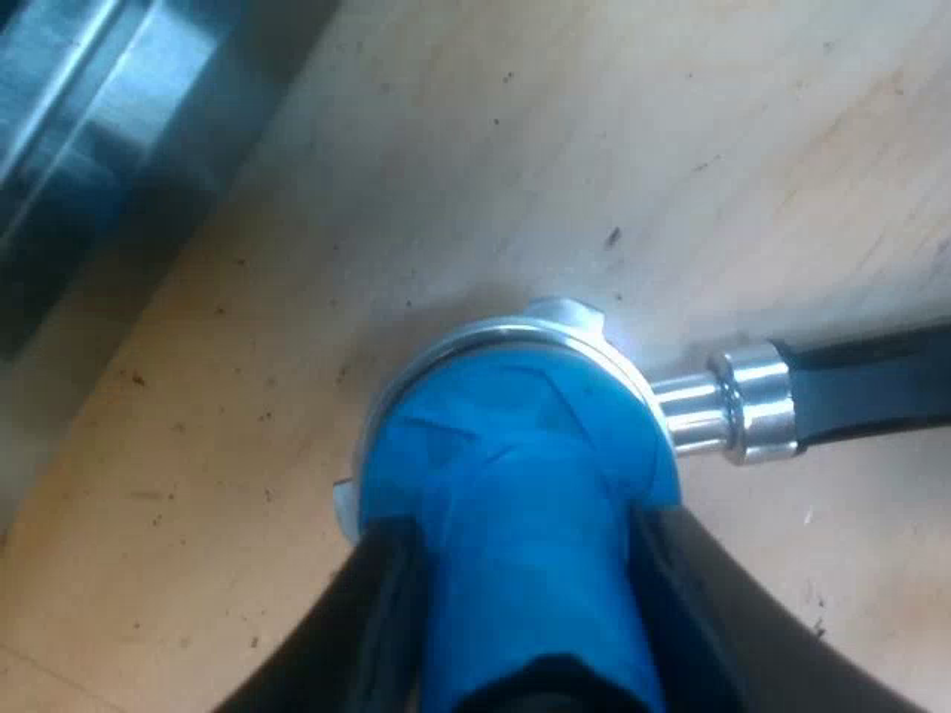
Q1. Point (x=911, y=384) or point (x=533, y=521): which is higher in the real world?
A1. Point (x=533, y=521)

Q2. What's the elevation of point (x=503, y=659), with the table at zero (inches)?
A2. 4.7 inches

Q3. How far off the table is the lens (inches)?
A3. 7.9 inches

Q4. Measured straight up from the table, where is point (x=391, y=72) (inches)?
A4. 0.0 inches

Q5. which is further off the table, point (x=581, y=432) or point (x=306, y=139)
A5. Point (x=581, y=432)

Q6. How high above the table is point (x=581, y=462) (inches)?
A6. 3.0 inches

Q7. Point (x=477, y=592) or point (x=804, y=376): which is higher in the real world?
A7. Point (x=477, y=592)

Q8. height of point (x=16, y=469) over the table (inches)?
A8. 1.3 inches

